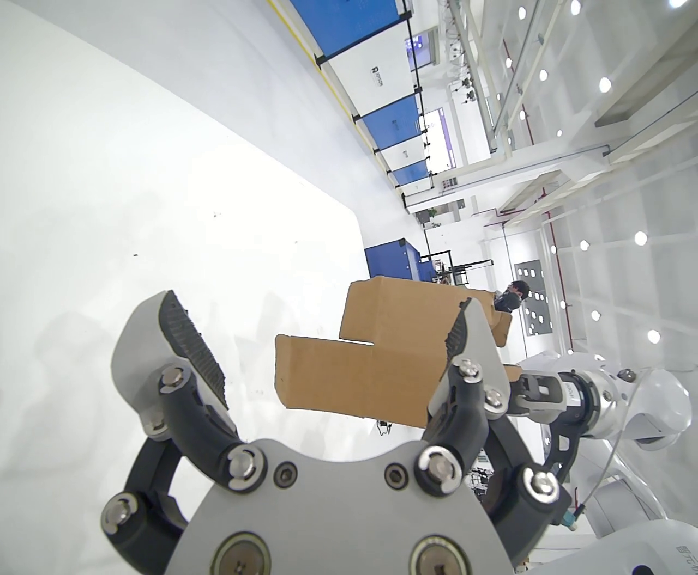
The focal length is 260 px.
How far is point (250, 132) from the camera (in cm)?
158.6
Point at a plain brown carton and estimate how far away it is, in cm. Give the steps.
Location: (389, 380)
Edges: (380, 419), (400, 279)
Size in pixels = sqrt((400 - 380)^2 + (419 - 279)^2) = 141 px
True size ≈ 14.2 cm
Depth = focal length * true size / size in pixels = 260 * 14.2 / 141 = 26.2 cm
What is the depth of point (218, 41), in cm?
143.7
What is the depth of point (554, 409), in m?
0.24
